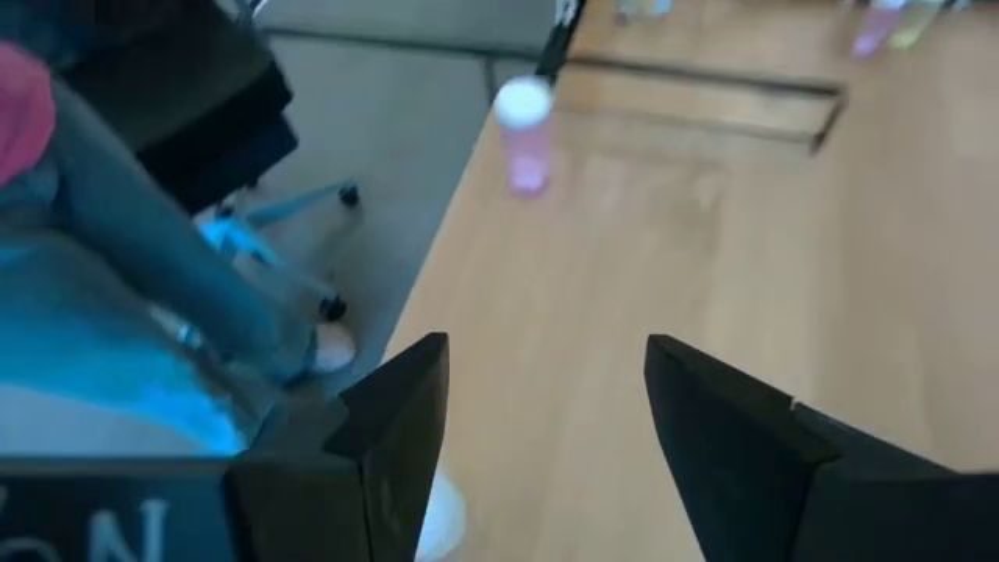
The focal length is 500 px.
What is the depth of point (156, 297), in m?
0.828
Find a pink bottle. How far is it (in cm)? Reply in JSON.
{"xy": [523, 131], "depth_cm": 24.8}
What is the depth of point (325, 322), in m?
1.316
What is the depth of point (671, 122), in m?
0.312
